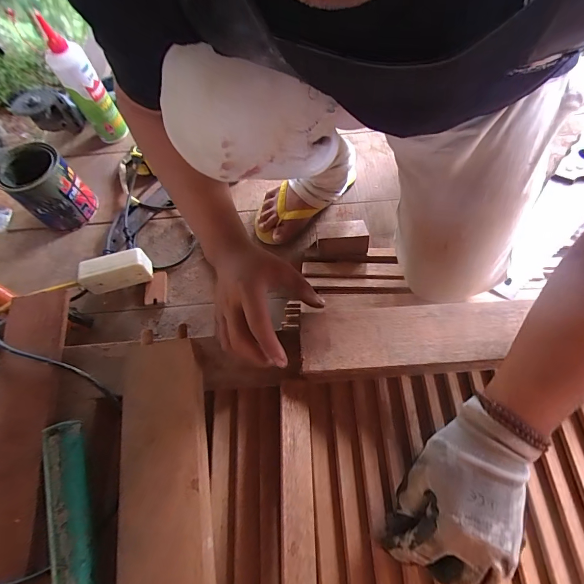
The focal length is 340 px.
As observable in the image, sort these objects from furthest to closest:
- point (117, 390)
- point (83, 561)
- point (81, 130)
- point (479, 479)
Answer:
point (81, 130) > point (117, 390) > point (83, 561) > point (479, 479)

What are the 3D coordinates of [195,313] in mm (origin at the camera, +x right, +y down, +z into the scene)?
(-169, 37, 603)

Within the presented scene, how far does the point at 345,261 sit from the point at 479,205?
0.24 metres

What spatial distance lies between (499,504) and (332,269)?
39.8cm

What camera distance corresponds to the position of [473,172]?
39.9 cm

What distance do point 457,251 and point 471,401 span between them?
204 millimetres

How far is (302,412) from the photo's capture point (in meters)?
0.35

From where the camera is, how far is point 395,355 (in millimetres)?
338

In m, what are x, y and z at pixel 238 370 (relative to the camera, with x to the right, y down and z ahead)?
(-0.060, 0.087, 0.384)

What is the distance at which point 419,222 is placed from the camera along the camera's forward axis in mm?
448

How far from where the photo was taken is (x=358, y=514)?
1.083 ft

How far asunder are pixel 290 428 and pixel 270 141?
270 millimetres

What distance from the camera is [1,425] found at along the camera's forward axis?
1.172 feet

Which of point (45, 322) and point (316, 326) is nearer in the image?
point (316, 326)

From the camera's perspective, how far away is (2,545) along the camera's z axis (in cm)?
31.3

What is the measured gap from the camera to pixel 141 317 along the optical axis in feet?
1.99

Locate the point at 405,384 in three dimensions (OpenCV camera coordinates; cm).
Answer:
(12.5, 10.1, 37.2)

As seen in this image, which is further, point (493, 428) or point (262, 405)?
point (262, 405)

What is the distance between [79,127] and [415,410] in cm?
92.2

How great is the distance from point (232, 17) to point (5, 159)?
0.65 metres

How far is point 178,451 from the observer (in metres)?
0.32

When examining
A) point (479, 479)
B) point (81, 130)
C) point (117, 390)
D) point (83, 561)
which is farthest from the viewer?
point (81, 130)

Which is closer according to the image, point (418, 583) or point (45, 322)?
point (418, 583)
